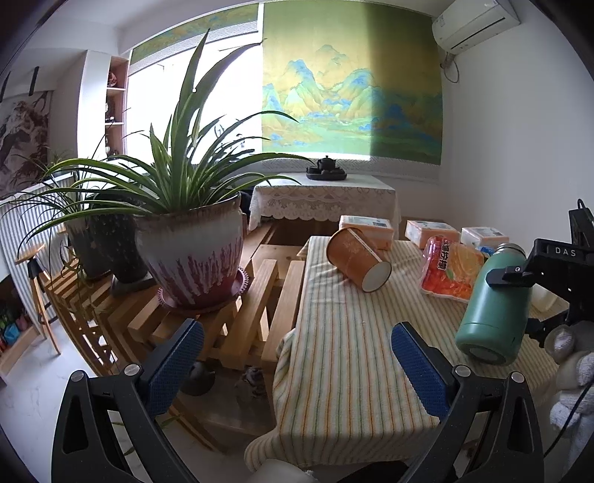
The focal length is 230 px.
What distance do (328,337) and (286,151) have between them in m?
1.660

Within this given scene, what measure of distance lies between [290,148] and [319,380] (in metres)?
1.713

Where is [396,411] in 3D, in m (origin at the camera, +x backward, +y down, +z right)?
(-0.148, 0.135, 0.083)

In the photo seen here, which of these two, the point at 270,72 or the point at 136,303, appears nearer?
the point at 136,303

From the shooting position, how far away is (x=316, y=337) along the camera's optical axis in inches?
9.35

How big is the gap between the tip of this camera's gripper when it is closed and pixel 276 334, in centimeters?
15.8

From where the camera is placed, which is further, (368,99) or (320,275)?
(368,99)

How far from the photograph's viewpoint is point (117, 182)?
0.205 metres

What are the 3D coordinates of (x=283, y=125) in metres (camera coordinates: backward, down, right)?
(-1.549, -0.982, -0.117)

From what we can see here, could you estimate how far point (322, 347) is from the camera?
224 millimetres

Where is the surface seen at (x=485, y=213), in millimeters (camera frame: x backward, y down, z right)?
(-1092, -256, 1197)

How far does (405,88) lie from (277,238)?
153.1 centimetres

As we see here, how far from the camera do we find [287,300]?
33.6cm

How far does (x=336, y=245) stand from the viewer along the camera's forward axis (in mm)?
335

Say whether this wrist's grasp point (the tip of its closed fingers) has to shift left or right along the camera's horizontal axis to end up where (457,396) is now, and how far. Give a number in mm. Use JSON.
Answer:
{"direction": "right", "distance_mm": 51}

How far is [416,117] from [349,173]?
0.739m

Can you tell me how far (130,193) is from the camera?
0.218 meters

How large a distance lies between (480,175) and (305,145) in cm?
130.1

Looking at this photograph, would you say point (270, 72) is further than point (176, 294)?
Yes

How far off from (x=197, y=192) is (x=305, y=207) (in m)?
0.880

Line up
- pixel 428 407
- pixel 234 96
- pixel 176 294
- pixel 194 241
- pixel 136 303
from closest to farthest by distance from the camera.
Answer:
1. pixel 428 407
2. pixel 194 241
3. pixel 176 294
4. pixel 136 303
5. pixel 234 96

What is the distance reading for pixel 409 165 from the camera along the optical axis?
155.5cm

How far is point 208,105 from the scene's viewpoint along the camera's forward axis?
5.110 feet

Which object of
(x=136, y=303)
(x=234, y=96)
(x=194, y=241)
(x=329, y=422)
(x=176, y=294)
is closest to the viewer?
(x=329, y=422)

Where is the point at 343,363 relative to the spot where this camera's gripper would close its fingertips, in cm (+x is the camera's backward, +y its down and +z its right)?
(-7.4, 7.3, 4.4)

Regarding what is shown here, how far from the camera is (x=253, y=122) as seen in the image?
1.566 m

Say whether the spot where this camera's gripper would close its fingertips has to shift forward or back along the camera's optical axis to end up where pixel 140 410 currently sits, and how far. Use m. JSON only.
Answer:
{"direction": "back", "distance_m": 0.089}
